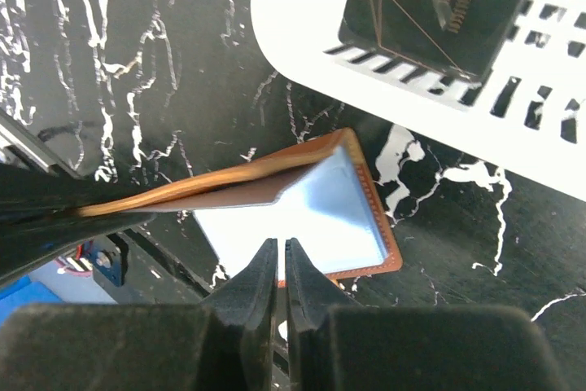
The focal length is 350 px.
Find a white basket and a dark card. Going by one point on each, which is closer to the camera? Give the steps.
White basket: at (579, 170), depth ≈ 8.6 cm
Dark card: at (445, 34), depth ≈ 11.5 cm
Compare the depths: 8.6 < 11.5
Closer: white basket
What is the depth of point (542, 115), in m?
0.112
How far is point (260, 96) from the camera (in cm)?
18.0
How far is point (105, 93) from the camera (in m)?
0.251
